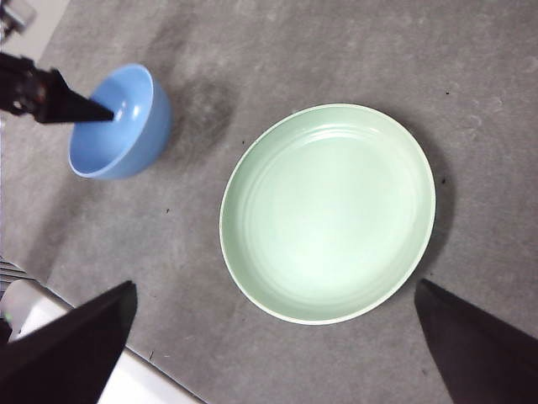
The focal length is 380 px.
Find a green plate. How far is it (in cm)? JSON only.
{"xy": [328, 209], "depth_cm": 34.8}
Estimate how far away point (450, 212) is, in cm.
30.4
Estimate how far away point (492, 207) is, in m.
0.29
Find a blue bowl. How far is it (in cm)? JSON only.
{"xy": [107, 151], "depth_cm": 47.4}
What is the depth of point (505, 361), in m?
0.08
